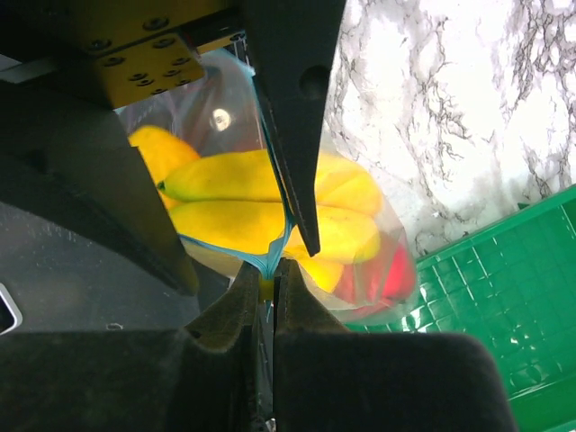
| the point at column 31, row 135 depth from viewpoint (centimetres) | 7.9 |
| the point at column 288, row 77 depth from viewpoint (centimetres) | 8.0 |
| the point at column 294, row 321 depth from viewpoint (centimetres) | 8.0 |
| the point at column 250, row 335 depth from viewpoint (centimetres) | 7.2 |
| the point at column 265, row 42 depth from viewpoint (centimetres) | 7.0 |
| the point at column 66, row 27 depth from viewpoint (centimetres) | 7.5 |
